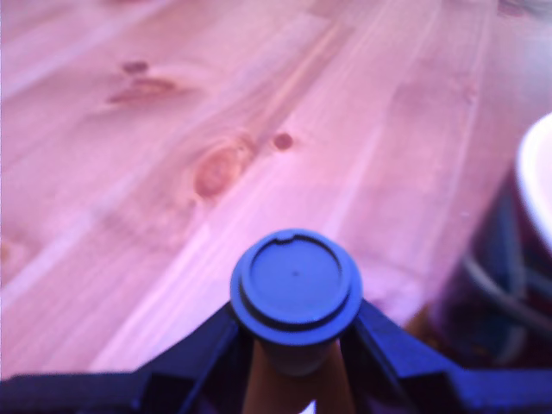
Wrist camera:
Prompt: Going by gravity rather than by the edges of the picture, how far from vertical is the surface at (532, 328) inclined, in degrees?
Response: 7°

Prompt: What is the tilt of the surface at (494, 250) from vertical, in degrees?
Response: 5°

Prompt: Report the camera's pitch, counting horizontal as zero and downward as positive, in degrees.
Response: 49°

